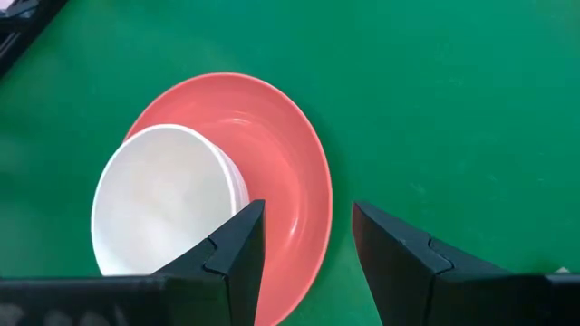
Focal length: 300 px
With respect to the gripper tips, the lateral displacement of the orange-red plate at [294, 172] is 0.5cm to the left.
The along-axis distance from the fingertips to the cream bowl at [163, 204] works out to 16.4cm.
In the pointing direction, the distance still to close between the jaws and the orange-red plate at [294, 172] is 14.7cm.
Aligning the TCP with the cream bowl at [163, 204] requires a shift to the left.
